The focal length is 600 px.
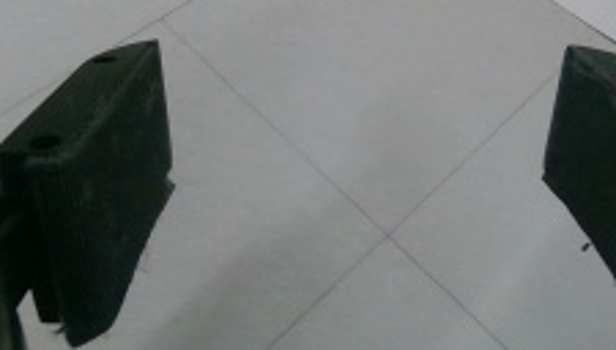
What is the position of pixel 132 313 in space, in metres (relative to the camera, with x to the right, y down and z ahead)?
(-0.039, 0.031, 0.135)

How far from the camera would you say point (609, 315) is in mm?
140

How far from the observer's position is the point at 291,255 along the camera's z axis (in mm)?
143

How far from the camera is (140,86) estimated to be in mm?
100

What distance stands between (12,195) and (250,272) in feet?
0.230

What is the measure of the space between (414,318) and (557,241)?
1.67 inches

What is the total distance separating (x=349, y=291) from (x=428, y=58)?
75mm

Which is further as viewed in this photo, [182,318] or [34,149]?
[182,318]

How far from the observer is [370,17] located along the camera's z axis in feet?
0.590

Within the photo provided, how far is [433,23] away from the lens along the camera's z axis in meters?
0.180

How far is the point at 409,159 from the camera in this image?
15.7cm

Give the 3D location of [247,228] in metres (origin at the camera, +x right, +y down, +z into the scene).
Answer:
(-0.015, 0.013, 0.146)

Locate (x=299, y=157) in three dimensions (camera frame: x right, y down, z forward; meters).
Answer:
(-0.002, -0.005, 0.156)

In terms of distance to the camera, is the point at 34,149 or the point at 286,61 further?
the point at 286,61

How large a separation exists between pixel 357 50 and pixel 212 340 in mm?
91

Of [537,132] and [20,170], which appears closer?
[20,170]

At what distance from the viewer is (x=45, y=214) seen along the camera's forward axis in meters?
0.077

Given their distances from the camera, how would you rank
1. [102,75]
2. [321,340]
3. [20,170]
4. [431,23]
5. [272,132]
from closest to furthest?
[20,170] → [102,75] → [321,340] → [272,132] → [431,23]

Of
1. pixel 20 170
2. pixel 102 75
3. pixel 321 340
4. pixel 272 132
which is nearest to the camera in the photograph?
pixel 20 170

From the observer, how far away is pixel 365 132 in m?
0.161

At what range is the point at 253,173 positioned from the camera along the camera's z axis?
0.502 feet

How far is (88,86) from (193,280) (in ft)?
0.198

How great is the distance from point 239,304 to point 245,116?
0.051m
